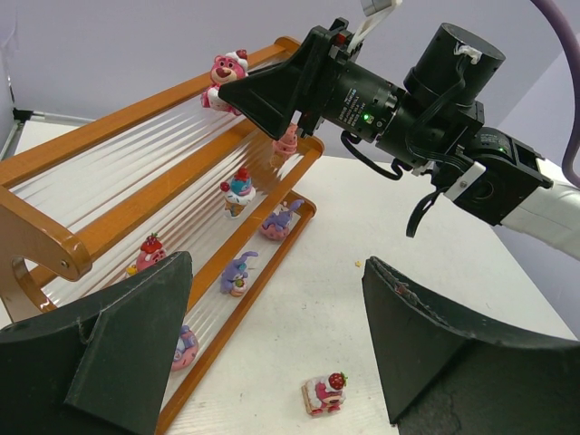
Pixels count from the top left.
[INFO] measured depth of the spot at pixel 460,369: 0.065 meters
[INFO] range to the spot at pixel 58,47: 0.642 meters
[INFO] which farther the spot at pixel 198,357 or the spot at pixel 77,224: the spot at pixel 198,357
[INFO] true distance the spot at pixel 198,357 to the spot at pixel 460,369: 0.479 meters
